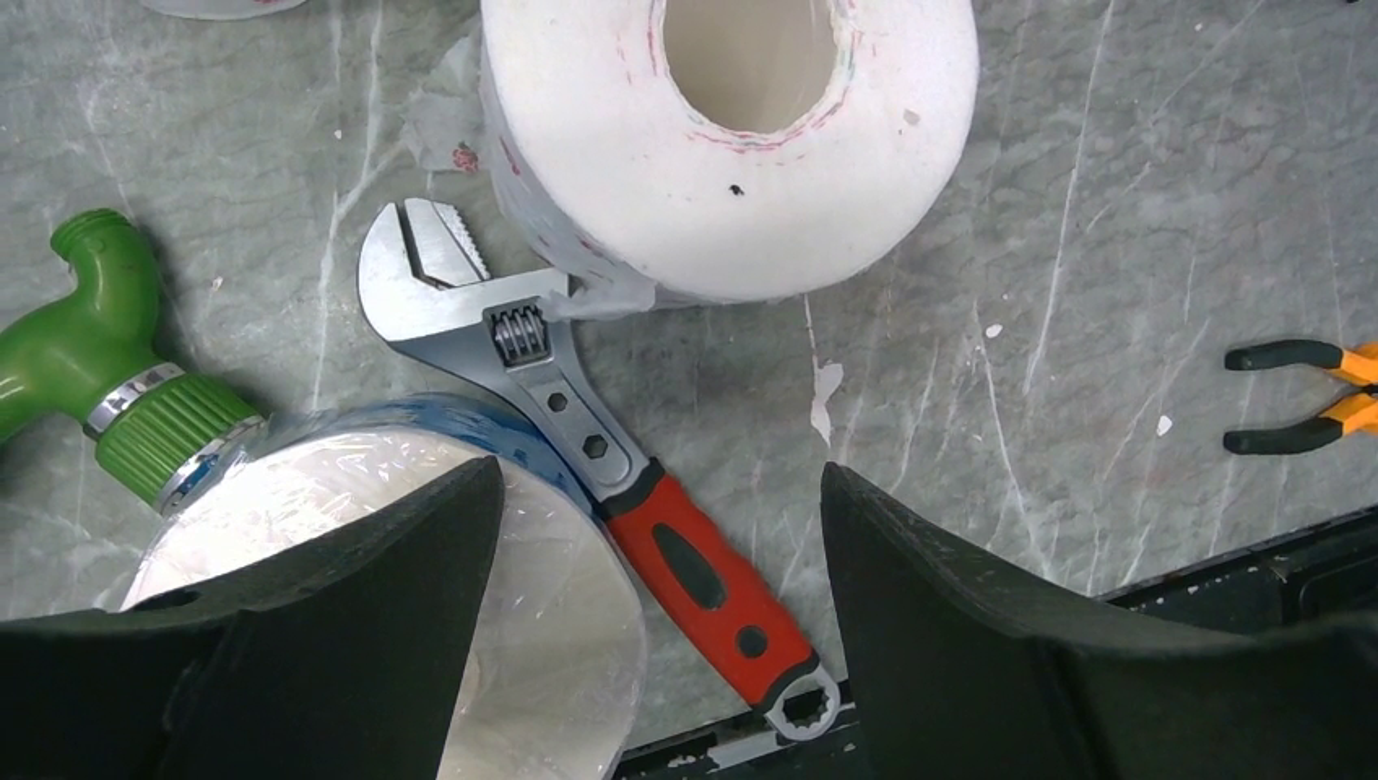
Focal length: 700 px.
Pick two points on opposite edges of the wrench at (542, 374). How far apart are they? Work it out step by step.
True span ≈ 21.7 cm
Endpoints: (381, 214), (802, 633)
Apparent span = √((802 - 381)² + (633 - 214)²) = 594 px
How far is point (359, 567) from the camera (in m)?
0.086
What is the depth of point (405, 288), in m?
0.228
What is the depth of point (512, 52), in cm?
13.5
